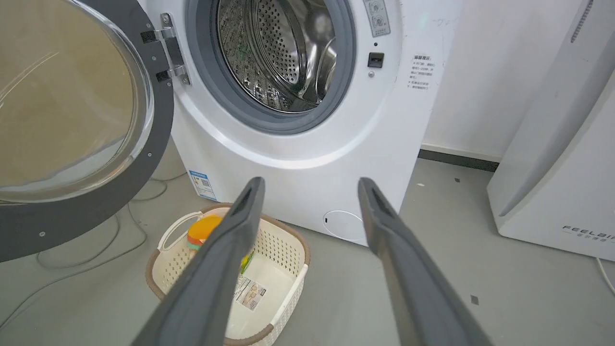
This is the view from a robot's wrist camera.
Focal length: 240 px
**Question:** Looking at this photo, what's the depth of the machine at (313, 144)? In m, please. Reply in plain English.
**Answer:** The depth of the machine at (313, 144) is 0.510 m.

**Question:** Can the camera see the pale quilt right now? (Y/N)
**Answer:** N.

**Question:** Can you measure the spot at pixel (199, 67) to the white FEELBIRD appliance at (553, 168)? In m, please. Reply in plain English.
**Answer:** The segment joining the spot at pixel (199, 67) and the white FEELBIRD appliance at (553, 168) has a length of 0.809 m.

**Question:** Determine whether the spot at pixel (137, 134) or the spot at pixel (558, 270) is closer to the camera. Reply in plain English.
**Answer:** Comparing the spot at pixel (137, 134) with the spot at pixel (558, 270), the nearer to the camera is the spot at pixel (137, 134).

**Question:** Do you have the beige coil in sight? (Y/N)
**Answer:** N.

